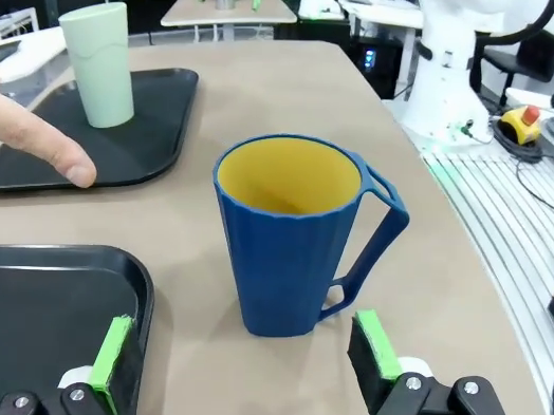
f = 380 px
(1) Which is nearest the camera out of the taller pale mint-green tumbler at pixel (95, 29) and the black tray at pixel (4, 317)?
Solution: The black tray
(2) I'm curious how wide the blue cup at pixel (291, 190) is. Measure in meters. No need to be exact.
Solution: 0.10 m
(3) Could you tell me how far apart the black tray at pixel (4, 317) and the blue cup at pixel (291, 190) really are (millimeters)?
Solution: 235 mm
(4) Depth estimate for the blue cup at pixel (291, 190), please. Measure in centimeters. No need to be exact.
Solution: 24 cm
